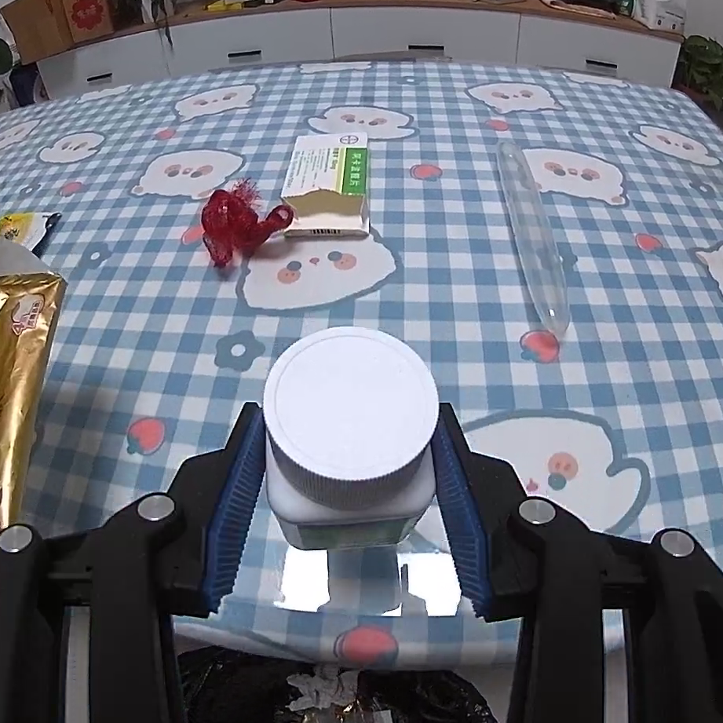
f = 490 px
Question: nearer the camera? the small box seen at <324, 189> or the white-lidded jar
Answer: white-lidded jar

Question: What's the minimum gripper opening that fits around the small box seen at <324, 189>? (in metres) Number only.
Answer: 0.060

